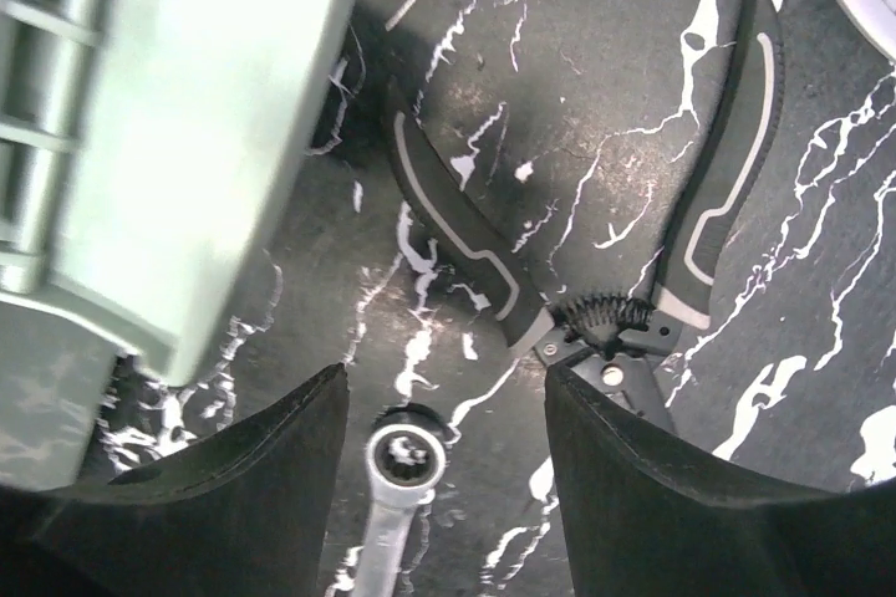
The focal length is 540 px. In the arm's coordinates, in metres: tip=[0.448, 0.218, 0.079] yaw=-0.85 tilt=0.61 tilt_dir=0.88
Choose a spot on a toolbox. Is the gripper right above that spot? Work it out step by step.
Toolbox: at (209, 163)
Spot straight below the gripper: (444, 310)
Offset right in the image ~ -0.031 m
Offset up in the image ~ 0.055 m
Image right, in the arm's axes = (cos(yaw), sin(yaw)) = (cos(-0.85), sin(-0.85)) = (0.660, -0.751)
Image up, in the arm's axes = (-sin(yaw), cos(yaw)) = (0.751, 0.660)
Move = offset right * image right + offset up * image up = -0.031 * (0.660, -0.751) + 0.055 * (0.751, 0.660) = (0.021, 0.060) m
New position = tip + move = (0.448, 0.218) + (0.021, 0.060) = (0.469, 0.278) m
Length of the move = sqrt(0.021**2 + 0.060**2) = 0.064 m
Lined up (within 0.02 m)? 0.064 >= 0.02, so no
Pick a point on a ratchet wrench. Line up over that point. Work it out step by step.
Ratchet wrench: at (402, 457)
Spot straight below the gripper: (444, 310)
Offset right in the image ~ -0.018 m
Offset up in the image ~ -0.065 m
Image right, in the arm's axes = (cos(yaw), sin(yaw)) = (cos(-0.85), sin(-0.85)) = (0.660, -0.751)
Image up, in the arm's axes = (-sin(yaw), cos(yaw)) = (0.751, 0.660)
Move = offset right * image right + offset up * image up = -0.018 * (0.660, -0.751) + (-0.065) * (0.751, 0.660) = (-0.061, -0.029) m
New position = tip + move = (0.448, 0.218) + (-0.061, -0.029) = (0.387, 0.189) m
Length of the move = sqrt((-0.061)**2 + (-0.029)**2) = 0.068 m
Lined up already (within 0.02 m)? 0.068 >= 0.02, so no
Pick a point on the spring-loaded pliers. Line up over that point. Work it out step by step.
Spring-loaded pliers: at (721, 199)
Spot straight below the gripper: (444, 310)
Offset right in the image ~ 0.091 m
Offset up in the image ~ 0.043 m
Image right, in the arm's axes = (cos(yaw), sin(yaw)) = (cos(-0.85), sin(-0.85)) = (0.660, -0.751)
Image up, in the arm's axes = (-sin(yaw), cos(yaw)) = (0.751, 0.660)
Move = offset right * image right + offset up * image up = 0.091 * (0.660, -0.751) + 0.043 * (0.751, 0.660) = (0.092, -0.040) m
New position = tip + move = (0.448, 0.218) + (0.092, -0.040) = (0.540, 0.178) m
Length of the move = sqrt(0.092**2 + (-0.040)**2) = 0.100 m
Lined up already (within 0.02 m)? 0.100 >= 0.02, so no
